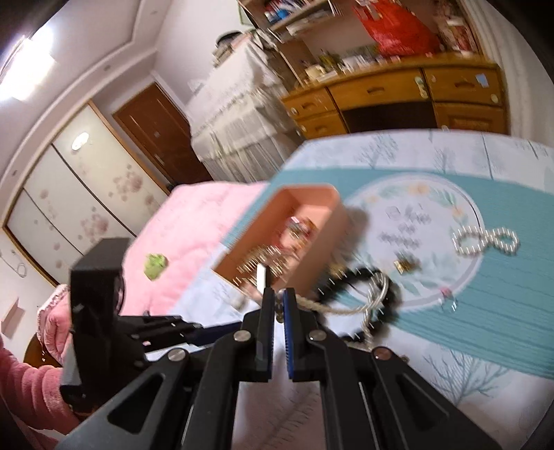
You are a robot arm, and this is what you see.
How far is the point at (120, 188) from where the picture was taken in centimetres? Answer in JSON.
Answer: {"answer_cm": 207.6}
I want the one farther from the camera, the point at (346, 96) or the point at (137, 187). Answer in JSON.
Answer: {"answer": "point at (137, 187)"}
From the camera's point of view, is the point at (161, 300) more than 170 centimeters away? Answer in JSON.
Answer: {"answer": false}
What's farther from the viewpoint: the point at (235, 215) or the point at (386, 354)? Answer in JSON.
Answer: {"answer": "point at (235, 215)"}
distance the point at (137, 187) and the point at (386, 354)
(in centimetres) Answer in JSON.
Answer: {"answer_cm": 291.1}
What's the z-distance of the point at (372, 110) from the camera in centimetres? Answer in JSON.
Answer: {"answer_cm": 80.6}
